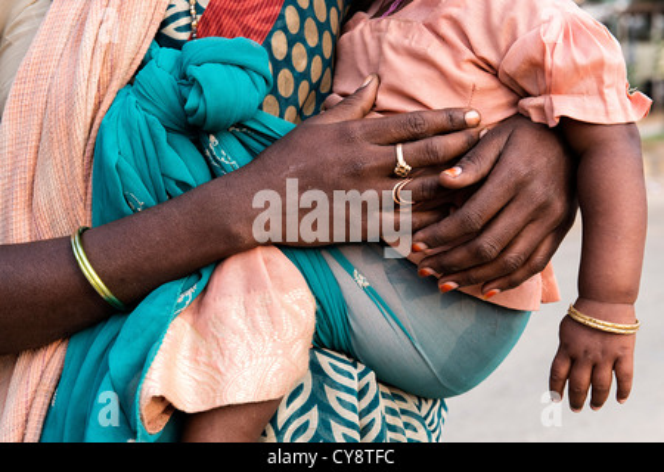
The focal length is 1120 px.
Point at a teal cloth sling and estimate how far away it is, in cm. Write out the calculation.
Pixel: (174, 167)
Edge pixels: (95, 154), (467, 388)
Size in the image = √((467 − 95)² + (388 − 154)²) = 439 px
Actual size ≈ 32.0 cm
Distance = focal length × actual size ÷ size in the image = 1120 × 32.0 ÷ 439 = 81.6 cm
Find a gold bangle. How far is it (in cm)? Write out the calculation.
Pixel: (92, 272)
Edge pixels: (71, 235), (120, 310)
Size in the image = √((120 − 71)² + (310 − 235)²) = 90 px
Actual size ≈ 6.4 cm
Distance = focal length × actual size ÷ size in the image = 1120 × 6.4 ÷ 90 = 79.6 cm
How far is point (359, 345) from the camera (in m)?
0.846
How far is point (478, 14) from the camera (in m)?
0.836
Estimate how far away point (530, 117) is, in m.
0.825
